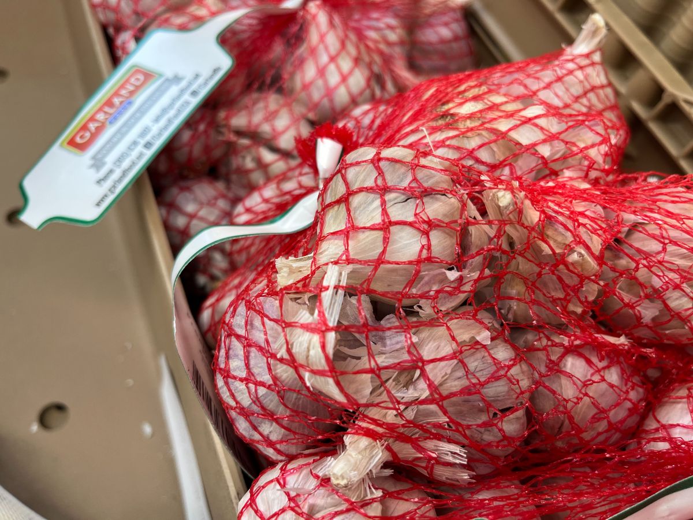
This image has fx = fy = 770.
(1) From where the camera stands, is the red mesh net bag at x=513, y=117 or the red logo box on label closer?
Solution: the red mesh net bag
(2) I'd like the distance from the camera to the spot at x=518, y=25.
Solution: about 0.318 m
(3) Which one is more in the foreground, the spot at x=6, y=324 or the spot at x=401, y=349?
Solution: the spot at x=401, y=349
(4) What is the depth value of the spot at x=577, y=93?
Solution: about 0.248 m
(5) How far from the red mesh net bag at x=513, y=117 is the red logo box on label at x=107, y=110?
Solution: about 0.136 m
